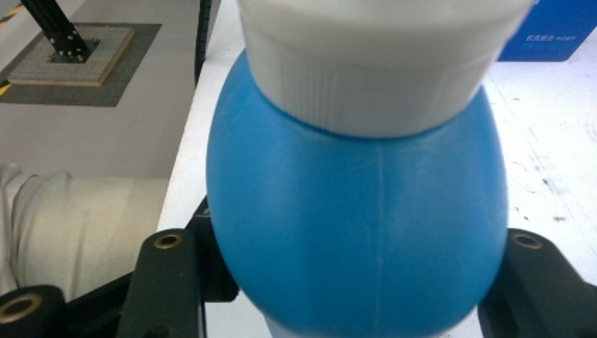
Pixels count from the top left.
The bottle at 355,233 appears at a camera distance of 0.055 meters.
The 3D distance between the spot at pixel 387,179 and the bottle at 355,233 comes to 0.011 meters.
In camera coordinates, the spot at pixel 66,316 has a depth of 0.062 meters.
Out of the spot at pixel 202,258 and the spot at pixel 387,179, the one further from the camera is the spot at pixel 202,258.
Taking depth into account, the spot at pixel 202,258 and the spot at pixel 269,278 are 0.026 meters apart.
